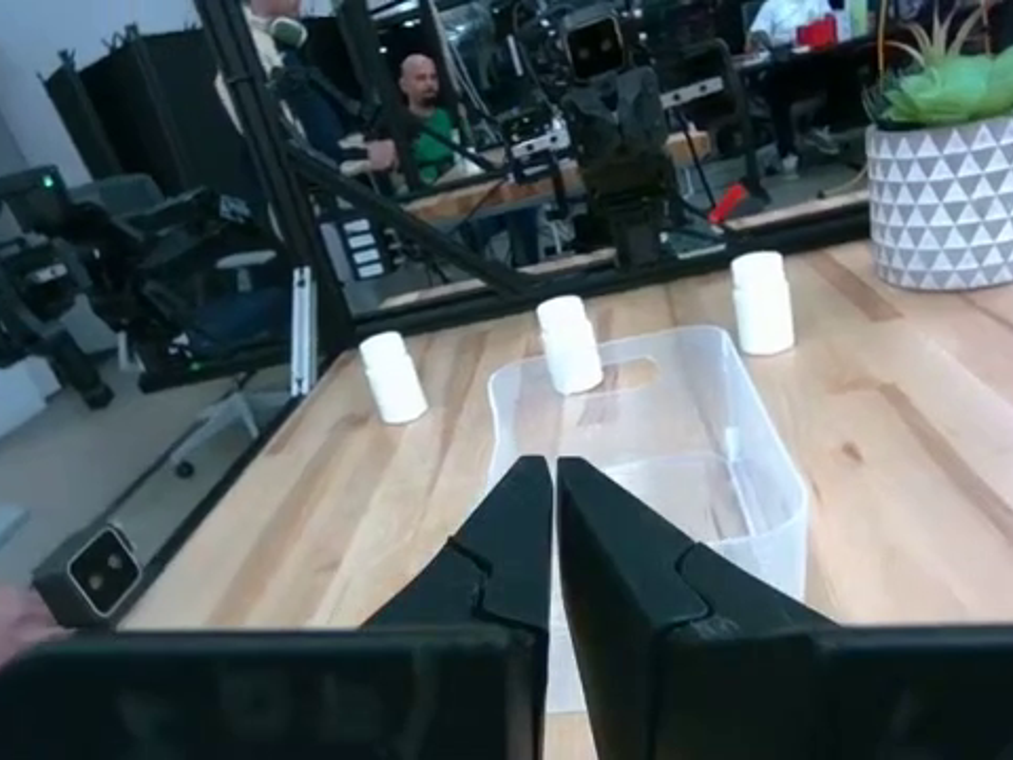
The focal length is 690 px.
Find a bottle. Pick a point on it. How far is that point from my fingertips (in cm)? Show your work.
Where the fingertips would meet: pixel (567, 495), depth ≈ 10.9 cm
Bottle: pixel (765, 317), depth ≈ 51.1 cm
Forward = object depth - fingertip depth = 51.1 - 10.9 = 40.2 cm
Right of the fingertips ≈ 18.7 cm
Down from the fingertips ≈ -6.4 cm
Distance = √(forward² + right² + down²) = √(40.2² + 18.7² + (-6.4)²) = 44.8 cm
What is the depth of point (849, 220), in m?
0.70
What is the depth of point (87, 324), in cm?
77.5
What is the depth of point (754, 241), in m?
0.72
